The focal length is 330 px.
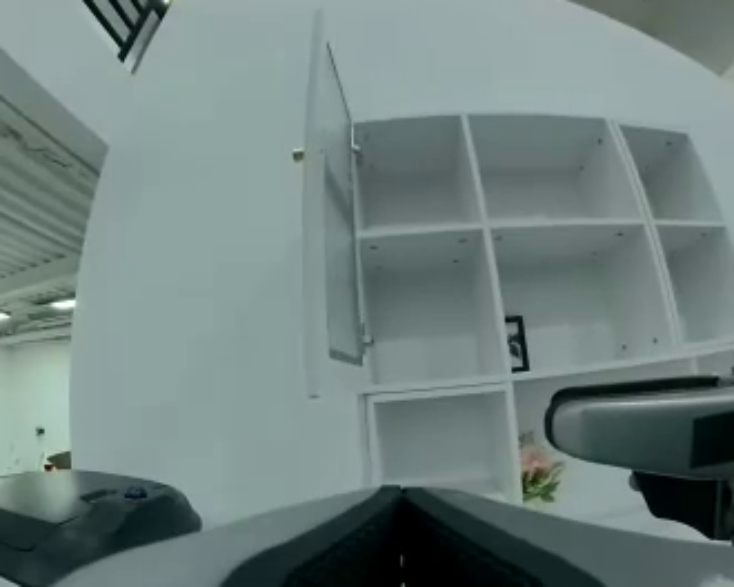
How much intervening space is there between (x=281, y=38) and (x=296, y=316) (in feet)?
4.138

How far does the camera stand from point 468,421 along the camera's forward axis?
0.774m

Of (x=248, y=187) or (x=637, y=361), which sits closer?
(x=637, y=361)

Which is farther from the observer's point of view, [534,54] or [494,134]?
[534,54]

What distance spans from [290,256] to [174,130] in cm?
83.1

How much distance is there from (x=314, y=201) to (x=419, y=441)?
2.094 feet

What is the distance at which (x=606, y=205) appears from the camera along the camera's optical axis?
77.6 centimetres

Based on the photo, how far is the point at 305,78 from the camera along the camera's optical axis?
119.3cm

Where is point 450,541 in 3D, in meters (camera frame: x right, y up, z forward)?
(0.021, -0.064, 0.071)

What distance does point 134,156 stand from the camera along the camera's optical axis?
4.053 ft

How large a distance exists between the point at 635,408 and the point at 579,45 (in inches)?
66.88

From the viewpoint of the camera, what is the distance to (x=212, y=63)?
132.6 centimetres

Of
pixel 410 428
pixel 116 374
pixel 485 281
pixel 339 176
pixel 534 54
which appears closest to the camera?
pixel 339 176

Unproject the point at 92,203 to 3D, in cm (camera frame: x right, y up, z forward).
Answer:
(-116.1, 40.1, 121.4)

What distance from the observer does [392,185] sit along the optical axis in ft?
3.228

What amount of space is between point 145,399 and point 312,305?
36.10 inches

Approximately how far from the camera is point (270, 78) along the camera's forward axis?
4.016 ft

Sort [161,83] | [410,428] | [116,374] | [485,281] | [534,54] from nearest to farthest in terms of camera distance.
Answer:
[485,281] < [410,428] < [116,374] < [534,54] < [161,83]

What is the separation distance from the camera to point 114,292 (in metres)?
1.065

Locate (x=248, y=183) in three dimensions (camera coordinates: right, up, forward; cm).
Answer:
(-39.7, 37.0, 108.5)

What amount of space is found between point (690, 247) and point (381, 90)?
3.677ft

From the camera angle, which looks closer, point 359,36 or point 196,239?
point 196,239

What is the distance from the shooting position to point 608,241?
0.725 meters
